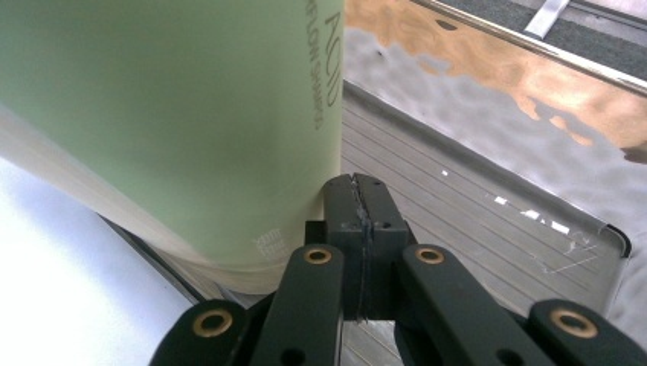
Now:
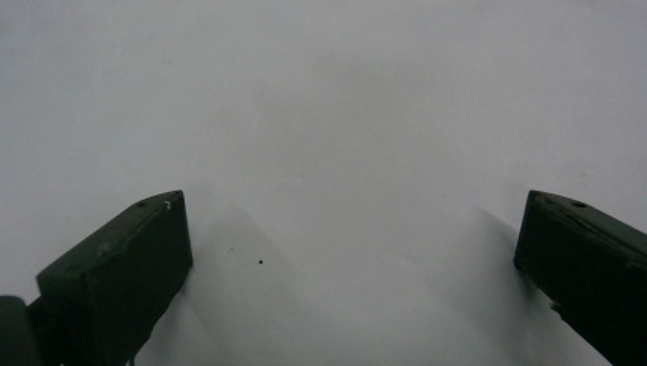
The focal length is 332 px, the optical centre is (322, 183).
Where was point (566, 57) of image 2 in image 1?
out of view
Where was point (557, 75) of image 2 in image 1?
out of view
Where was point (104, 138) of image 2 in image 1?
out of view
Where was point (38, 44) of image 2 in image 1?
out of view
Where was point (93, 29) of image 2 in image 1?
out of view
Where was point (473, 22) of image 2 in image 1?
out of view
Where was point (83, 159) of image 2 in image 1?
out of view
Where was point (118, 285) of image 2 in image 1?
on the gripper
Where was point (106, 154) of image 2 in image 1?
out of view
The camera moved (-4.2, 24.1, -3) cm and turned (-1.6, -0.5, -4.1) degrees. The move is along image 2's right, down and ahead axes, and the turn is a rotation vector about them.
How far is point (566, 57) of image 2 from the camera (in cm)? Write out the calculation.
Same point in image 1: out of view, so can't triangulate
Estimated depth ≈ 13.0 cm
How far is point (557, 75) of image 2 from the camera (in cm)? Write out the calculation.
Same point in image 1: out of view, so can't triangulate
Estimated depth ≈ 12.7 cm
